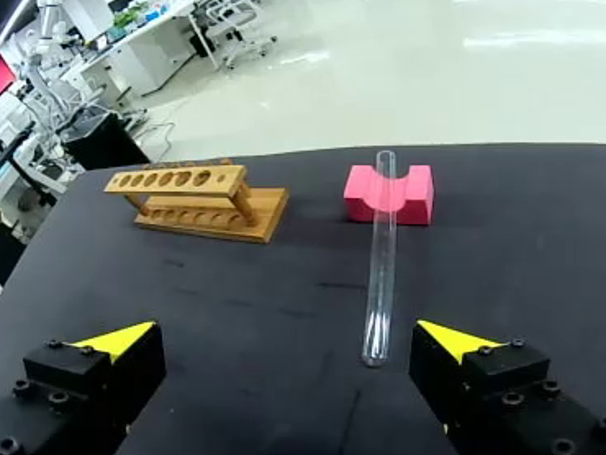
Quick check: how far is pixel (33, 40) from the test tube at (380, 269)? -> That's roughly 10.4ft.
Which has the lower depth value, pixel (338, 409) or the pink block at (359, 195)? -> The nearer one is pixel (338, 409).
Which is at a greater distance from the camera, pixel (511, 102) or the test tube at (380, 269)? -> I'd go with pixel (511, 102).
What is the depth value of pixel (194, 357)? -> It's 1.0ft away.
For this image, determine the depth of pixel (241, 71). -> The depth is 9.2ft.
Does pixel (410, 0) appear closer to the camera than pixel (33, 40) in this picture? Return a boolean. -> false
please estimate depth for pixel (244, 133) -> I'd estimate 6.9ft.
